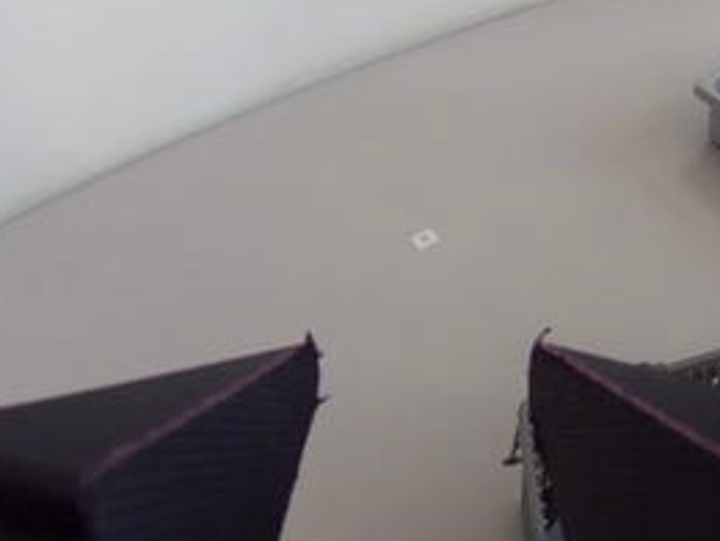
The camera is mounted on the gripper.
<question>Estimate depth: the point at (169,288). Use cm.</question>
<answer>50.0 centimeters</answer>
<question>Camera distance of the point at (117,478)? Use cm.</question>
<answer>4.9 centimeters</answer>
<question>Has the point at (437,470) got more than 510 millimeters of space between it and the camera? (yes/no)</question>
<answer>No</answer>
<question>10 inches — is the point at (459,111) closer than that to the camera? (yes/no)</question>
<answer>No</answer>
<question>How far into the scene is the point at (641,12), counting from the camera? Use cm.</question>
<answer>66.6 centimeters</answer>
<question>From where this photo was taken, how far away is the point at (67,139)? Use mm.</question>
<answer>591 millimeters</answer>
